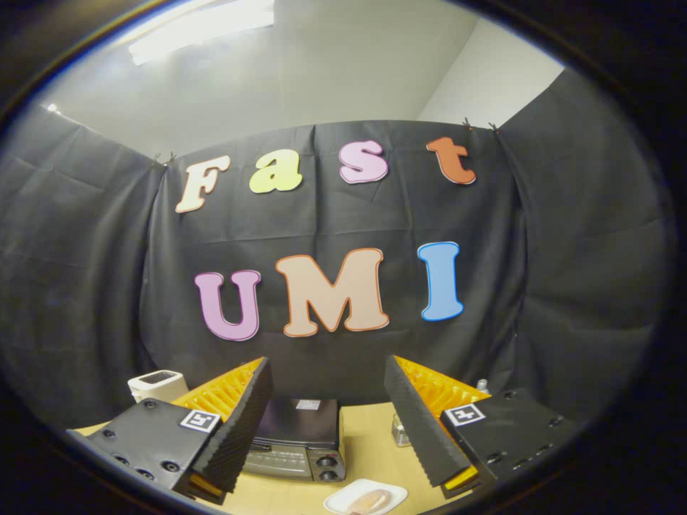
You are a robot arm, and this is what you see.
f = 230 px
Prompt: Not the pixel distance, the real one: how far is point [517, 299] from point [496, 214], in m?
Response: 0.397

Prompt: does the camera sit more than 2 m from point [517, 299]
Response: no

Prompt: camera distance: point [212, 118] less than point [202, 306]?
Response: no

Prompt: Looking from the camera, how much further away is point [273, 115] than point [496, 214], in m?
Response: 0.674

Prompt: Could you work out the distance between point [273, 115] and point [202, 306], in m?
Response: 1.666

Prompt: Quick one: depth of point [271, 124], in m?
Response: 1.424

Prompt: What distance separates point [266, 204] from the camera, in m?
Response: 0.844

